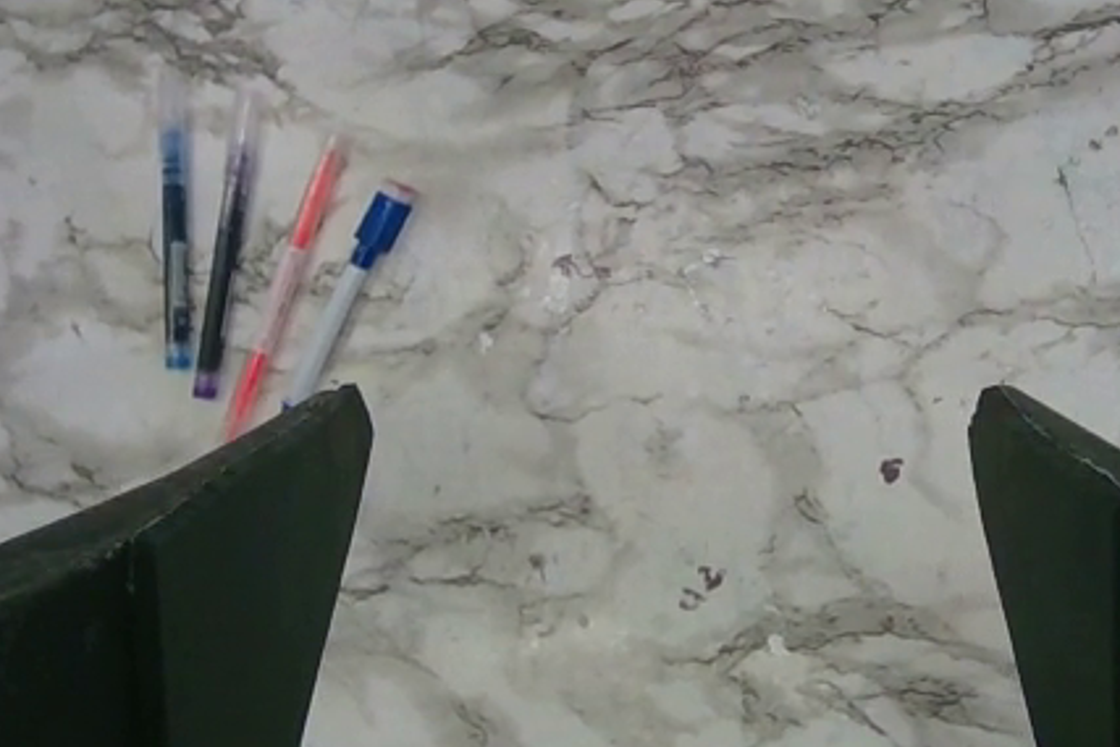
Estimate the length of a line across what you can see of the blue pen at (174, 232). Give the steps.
Physical size ~ 14.4 cm
Opposite edges: (172, 69), (176, 368)
Size in the image = sqrt((176 - 172)**2 + (368 - 69)**2) = 299 px
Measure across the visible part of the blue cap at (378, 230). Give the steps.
Physical size ~ 3.8 cm
Opposite edges: (359, 265), (402, 187)
Size in the image = sqrt((402 - 359)**2 + (265 - 187)**2) = 89 px
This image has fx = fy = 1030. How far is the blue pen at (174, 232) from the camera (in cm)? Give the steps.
Depth = focal length * physical size / size in the image = 1030 * 14.4 / 299 = 49.6 cm
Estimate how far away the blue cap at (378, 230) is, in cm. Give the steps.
Depth = focal length * physical size / size in the image = 1030 * 3.8 / 89 = 44.0 cm
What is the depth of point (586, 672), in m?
0.394
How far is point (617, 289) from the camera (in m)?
0.411
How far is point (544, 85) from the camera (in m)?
0.433
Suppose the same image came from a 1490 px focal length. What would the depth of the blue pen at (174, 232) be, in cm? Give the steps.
Depth = focal length * physical size / size in the image = 1490 * 14.4 / 299 = 71.8 cm
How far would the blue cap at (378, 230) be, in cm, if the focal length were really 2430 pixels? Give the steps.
Depth = focal length * physical size / size in the image = 2430 * 3.8 / 89 = 103.8 cm
